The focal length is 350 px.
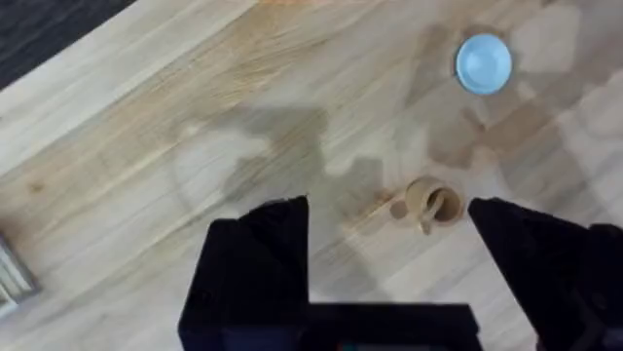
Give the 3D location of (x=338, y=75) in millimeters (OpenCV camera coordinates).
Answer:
(40, -141, 484)

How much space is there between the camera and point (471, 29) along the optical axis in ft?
1.627

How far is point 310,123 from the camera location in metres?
0.485

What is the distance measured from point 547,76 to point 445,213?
0.254 meters

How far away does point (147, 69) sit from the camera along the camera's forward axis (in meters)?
0.463

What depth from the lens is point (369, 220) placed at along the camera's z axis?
0.500 m

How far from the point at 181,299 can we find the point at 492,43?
0.553 metres

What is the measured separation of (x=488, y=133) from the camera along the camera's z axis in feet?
1.665

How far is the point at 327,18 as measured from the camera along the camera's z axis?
478mm

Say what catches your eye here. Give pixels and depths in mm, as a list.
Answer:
- brown wooden cup [434, 203]: 480 mm

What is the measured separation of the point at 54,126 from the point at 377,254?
46.3cm

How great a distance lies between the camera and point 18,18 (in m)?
1.229

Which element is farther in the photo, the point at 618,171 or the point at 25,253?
the point at 618,171

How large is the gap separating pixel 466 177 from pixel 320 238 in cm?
22.7

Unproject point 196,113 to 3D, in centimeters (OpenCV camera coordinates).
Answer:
(-15.0, -8.7, 47.1)

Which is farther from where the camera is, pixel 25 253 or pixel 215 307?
pixel 25 253

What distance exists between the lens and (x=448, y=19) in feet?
1.615

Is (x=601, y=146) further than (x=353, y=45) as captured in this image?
Yes
